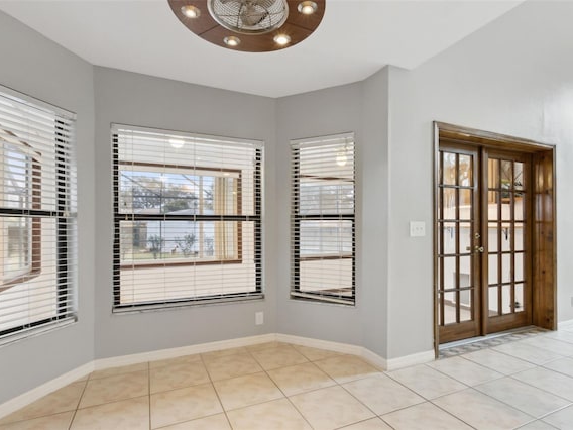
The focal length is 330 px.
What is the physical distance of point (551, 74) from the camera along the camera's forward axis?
12.1 feet

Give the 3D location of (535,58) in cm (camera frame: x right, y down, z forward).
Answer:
(272, -171, 356)

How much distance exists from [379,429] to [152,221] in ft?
7.86

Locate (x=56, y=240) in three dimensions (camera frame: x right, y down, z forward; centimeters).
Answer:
(-179, 20, 255)

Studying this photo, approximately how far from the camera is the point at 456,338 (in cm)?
337

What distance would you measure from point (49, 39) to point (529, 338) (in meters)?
5.23

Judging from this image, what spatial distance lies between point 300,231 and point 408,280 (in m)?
1.13

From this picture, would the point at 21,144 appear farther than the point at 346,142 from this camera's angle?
No

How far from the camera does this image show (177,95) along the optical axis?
307 cm

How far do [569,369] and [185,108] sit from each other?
4.12 m

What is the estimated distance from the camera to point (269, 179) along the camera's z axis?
3422mm

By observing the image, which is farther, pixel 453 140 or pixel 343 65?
pixel 453 140

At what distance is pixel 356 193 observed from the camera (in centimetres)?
312

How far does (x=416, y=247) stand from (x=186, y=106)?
2503 millimetres

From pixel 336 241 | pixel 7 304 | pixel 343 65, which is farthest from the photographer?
pixel 336 241

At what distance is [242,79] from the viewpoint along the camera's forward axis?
3.03 meters

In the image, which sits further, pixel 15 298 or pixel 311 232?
pixel 311 232

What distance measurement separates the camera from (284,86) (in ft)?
10.4

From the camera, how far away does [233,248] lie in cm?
333

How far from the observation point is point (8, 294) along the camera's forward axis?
86.4 inches

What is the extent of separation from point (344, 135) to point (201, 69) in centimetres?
144

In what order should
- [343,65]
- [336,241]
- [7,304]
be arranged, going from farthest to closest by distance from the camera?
[336,241], [343,65], [7,304]

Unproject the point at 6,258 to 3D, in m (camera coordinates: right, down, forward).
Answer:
(-1.87, 0.29, 2.18)
